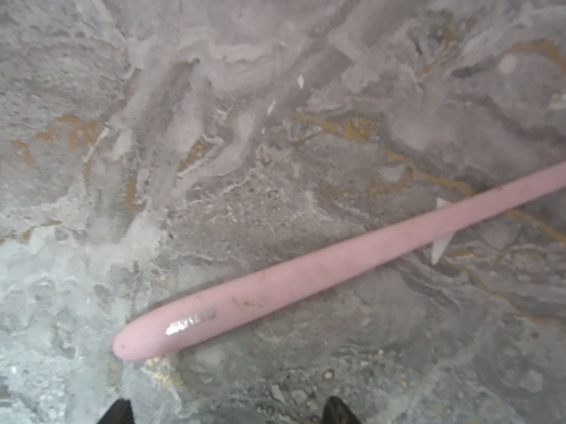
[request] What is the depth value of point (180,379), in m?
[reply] 0.110 m.
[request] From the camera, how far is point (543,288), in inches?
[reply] 4.3 in.
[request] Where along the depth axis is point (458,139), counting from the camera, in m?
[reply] 0.110 m.
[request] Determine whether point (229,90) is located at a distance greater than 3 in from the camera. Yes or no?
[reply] Yes.
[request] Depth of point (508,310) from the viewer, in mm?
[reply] 108 mm.
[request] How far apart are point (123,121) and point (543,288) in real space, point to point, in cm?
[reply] 14.4 cm.
